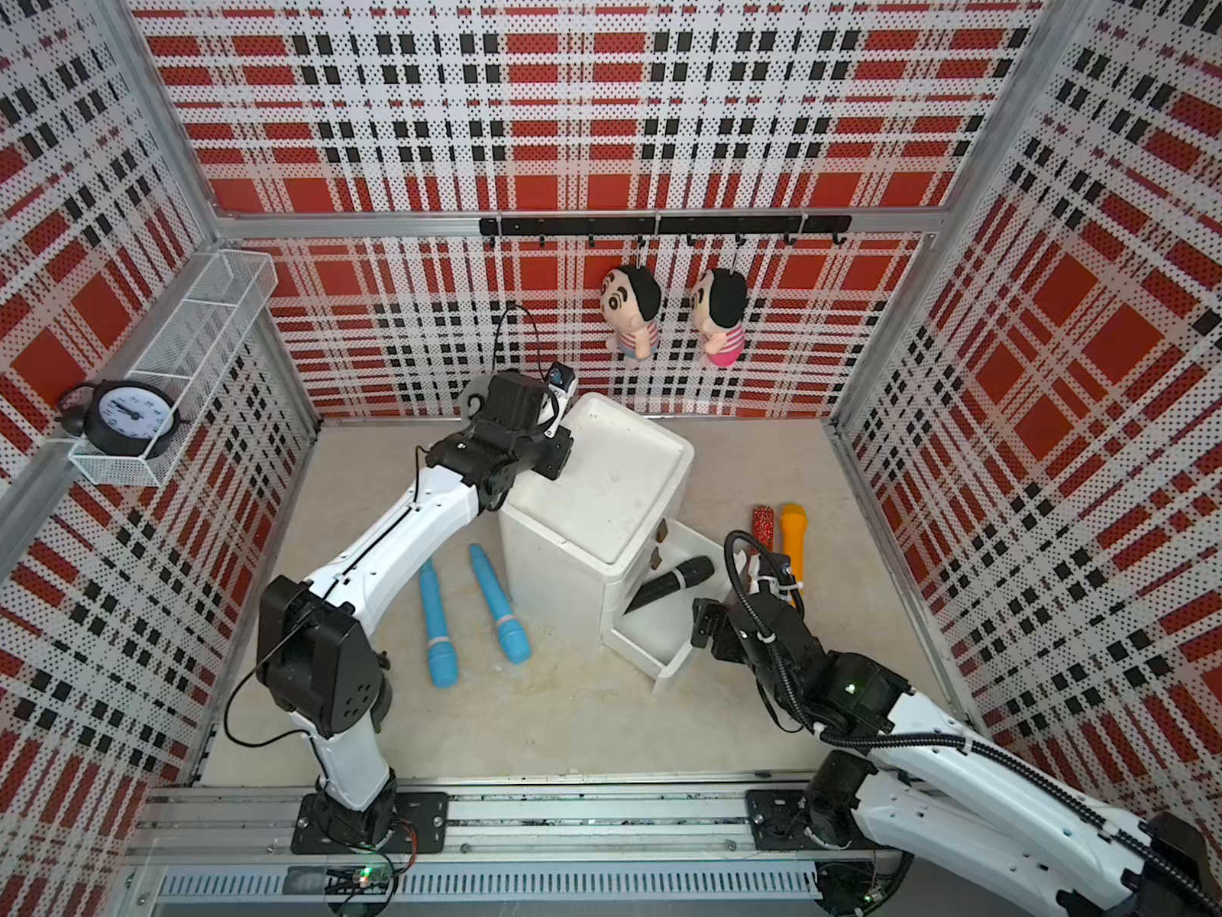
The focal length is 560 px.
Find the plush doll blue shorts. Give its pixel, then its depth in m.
(631, 299), 0.930 m
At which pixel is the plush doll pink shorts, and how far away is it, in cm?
(720, 297), 94.4 cm
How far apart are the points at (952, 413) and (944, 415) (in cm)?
1.7
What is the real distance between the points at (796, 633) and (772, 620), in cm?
2.9
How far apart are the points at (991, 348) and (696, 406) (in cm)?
54.4
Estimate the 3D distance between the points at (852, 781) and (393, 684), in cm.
64.0
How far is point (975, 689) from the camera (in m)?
0.897
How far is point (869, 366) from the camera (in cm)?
113.1
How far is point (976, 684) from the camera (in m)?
0.895
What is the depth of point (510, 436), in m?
0.627
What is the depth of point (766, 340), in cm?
114.1
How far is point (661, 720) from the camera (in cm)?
84.5
